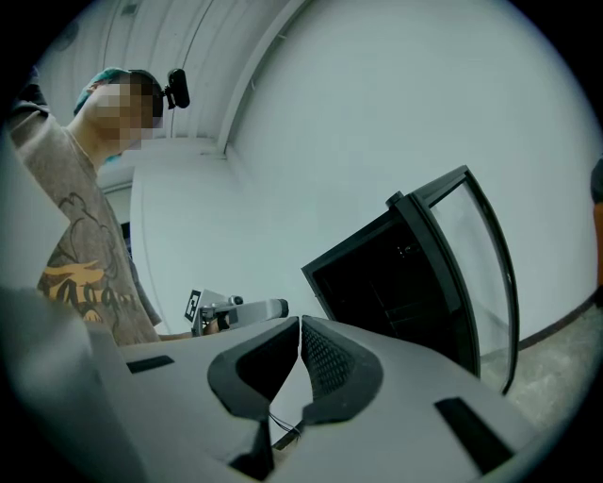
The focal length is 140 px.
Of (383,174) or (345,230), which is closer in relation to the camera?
(383,174)

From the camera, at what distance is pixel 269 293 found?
39.69 inches

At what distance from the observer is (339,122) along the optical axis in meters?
0.642

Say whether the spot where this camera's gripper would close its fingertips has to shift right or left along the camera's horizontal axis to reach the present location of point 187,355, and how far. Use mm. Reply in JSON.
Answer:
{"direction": "left", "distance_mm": 43}

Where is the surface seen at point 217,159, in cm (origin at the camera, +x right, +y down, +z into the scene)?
(-96.8, -94.3, 135.6)

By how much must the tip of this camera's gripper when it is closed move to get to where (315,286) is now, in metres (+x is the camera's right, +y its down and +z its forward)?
(0.052, 0.094, 0.354)

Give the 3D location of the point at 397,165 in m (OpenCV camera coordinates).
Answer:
(0.435, -0.350, 0.532)

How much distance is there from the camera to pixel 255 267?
1048 millimetres

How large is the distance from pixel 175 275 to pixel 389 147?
53.32 inches

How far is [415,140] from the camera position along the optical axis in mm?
442

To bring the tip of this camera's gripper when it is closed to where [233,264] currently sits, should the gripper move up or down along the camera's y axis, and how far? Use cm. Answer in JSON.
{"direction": "down", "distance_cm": 10.7}

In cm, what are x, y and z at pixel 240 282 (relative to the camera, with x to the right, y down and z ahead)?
(-42.5, 28.0, 92.7)

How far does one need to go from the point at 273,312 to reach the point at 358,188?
0.713m

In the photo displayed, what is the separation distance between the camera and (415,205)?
0.190 meters

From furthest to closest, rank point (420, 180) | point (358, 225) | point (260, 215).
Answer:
point (260, 215), point (358, 225), point (420, 180)

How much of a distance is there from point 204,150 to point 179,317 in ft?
5.318

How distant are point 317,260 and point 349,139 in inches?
26.59

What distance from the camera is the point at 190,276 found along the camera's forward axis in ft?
2.441

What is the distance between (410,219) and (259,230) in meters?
1.169

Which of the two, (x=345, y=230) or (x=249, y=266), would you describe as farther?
(x=249, y=266)

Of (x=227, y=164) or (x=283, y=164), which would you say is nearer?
(x=283, y=164)

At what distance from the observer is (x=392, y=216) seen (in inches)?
10.19

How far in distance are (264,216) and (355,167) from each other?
2.715ft

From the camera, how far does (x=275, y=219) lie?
111.8cm

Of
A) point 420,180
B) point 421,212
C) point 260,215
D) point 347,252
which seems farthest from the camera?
point 260,215

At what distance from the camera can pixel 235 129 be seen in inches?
49.84

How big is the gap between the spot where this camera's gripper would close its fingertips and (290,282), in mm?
1065
